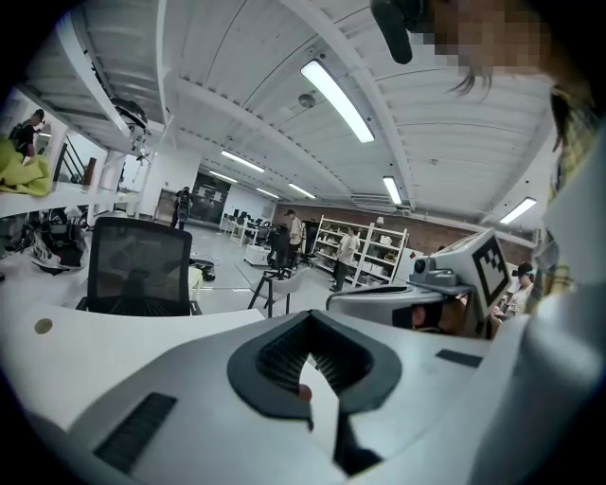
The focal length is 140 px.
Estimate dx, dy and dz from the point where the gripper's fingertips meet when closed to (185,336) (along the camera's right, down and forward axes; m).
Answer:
(-0.339, 0.209, 0.170)

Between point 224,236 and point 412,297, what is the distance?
5795mm

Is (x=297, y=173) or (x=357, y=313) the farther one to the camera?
(x=297, y=173)

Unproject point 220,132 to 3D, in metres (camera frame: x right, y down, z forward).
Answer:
(-1.981, -2.543, 2.556)

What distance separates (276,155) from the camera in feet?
10.829

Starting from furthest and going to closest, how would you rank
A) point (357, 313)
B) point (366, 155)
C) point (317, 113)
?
1. point (366, 155)
2. point (317, 113)
3. point (357, 313)

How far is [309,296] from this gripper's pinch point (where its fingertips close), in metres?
2.812

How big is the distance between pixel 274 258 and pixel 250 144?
9.182 feet

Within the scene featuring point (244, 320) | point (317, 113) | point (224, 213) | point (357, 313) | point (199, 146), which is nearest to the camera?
point (357, 313)

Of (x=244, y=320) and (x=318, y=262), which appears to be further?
(x=318, y=262)

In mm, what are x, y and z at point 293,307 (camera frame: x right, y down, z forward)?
(-198, 1046, 2145)

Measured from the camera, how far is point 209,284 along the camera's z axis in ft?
6.195

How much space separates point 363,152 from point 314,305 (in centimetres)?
294.0

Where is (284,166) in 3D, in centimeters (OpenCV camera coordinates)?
(-60.0, -215.2, 379.4)

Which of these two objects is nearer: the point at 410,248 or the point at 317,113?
the point at 317,113

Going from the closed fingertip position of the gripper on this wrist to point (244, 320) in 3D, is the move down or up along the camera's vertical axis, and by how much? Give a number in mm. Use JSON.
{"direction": "down", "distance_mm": 231}

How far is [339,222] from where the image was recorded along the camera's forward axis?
4.836 m

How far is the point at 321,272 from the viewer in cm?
471.7

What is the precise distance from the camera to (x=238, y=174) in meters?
4.588

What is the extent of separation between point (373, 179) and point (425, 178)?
1.190m

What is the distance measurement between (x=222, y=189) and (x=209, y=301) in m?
4.525

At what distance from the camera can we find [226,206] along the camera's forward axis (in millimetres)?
4593

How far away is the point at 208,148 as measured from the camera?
3.218m

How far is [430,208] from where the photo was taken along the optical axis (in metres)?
3.224

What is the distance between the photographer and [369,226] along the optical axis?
4058 millimetres

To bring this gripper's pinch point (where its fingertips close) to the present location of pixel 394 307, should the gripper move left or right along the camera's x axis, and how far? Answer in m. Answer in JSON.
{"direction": "right", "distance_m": 0.065}

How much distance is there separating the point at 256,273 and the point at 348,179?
3298 mm
